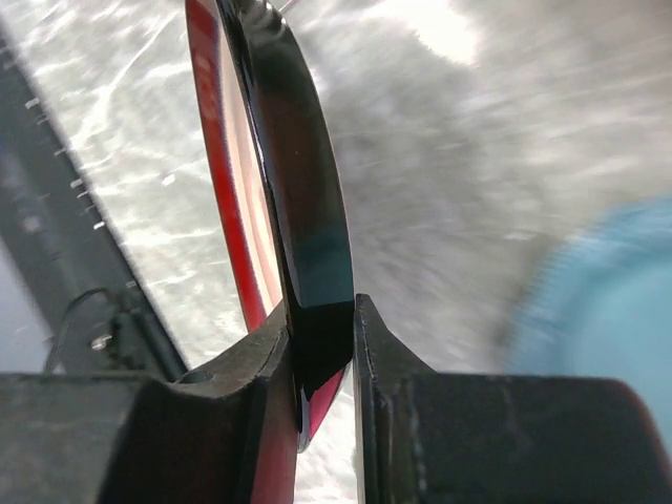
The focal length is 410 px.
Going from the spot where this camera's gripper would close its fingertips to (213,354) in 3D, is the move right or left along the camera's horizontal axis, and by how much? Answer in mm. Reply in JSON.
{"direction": "left", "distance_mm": 102}

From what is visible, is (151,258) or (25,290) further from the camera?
(25,290)

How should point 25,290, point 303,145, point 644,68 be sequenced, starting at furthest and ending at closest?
point 25,290 > point 644,68 > point 303,145

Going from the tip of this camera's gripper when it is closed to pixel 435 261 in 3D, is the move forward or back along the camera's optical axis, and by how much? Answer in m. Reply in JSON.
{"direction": "forward", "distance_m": 0.125}

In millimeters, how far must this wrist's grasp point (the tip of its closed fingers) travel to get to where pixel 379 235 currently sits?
139

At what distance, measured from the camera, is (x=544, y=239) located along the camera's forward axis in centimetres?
25.3

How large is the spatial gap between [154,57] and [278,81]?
0.261m

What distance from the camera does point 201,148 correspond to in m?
0.312

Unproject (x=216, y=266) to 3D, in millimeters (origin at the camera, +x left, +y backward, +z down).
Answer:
(100, -325, 13)

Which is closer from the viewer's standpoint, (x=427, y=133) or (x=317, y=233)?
(x=317, y=233)

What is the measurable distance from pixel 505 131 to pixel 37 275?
1.368 ft

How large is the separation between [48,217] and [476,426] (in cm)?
43.5

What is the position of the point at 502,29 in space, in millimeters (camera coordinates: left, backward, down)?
(-93, -241, -130)

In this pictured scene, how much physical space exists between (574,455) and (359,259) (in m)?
0.260

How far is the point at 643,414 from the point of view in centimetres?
3.2

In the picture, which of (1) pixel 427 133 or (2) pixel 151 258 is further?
(2) pixel 151 258

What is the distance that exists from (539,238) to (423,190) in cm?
7.7

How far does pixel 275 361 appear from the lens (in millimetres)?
84

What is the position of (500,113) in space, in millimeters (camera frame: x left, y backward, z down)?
(-95, -249, -82)

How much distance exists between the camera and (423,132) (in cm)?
26.3

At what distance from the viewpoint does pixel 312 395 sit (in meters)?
0.115

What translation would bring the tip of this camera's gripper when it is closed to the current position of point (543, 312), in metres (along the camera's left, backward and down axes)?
(-0.121, -0.089, 0.018)

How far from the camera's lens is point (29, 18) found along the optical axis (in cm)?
34.1

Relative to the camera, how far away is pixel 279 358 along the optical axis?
86mm

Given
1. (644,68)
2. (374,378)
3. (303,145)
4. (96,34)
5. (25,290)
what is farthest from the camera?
(25,290)

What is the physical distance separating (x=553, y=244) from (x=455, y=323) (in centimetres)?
8.0

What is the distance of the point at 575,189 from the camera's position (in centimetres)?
24.3
